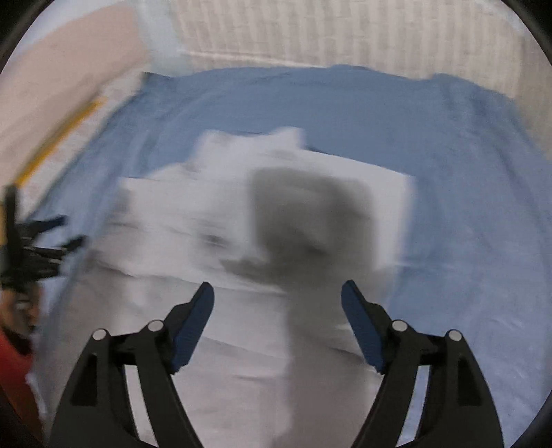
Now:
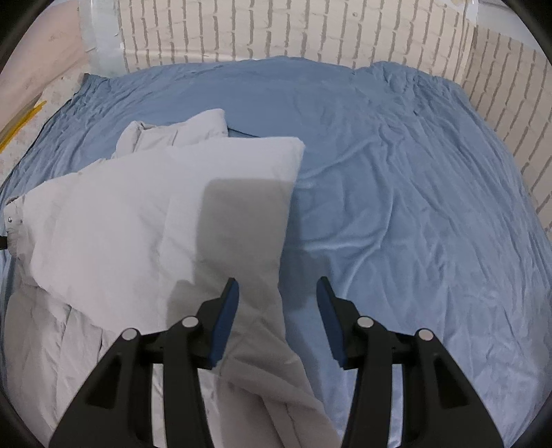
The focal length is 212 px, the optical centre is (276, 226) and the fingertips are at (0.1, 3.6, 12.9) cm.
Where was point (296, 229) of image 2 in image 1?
[360, 246]
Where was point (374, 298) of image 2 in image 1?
[421, 312]
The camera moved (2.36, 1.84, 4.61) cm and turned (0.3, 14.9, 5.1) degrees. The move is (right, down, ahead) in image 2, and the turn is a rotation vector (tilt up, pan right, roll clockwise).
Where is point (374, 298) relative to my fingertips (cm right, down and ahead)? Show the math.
In image 1: (421, 312)
Lens distortion: too large to triangulate
Depth by eye ≈ 20.6 cm
Right of the camera ≈ 10.7 cm
Down from the camera ≈ 7.9 cm
Offset = (right, down, depth) - fingertips = (10.7, 7.9, 20.6) - (0.1, 3.6, 12.9) = (10.6, 4.3, 7.7) cm
Between the fingers? no
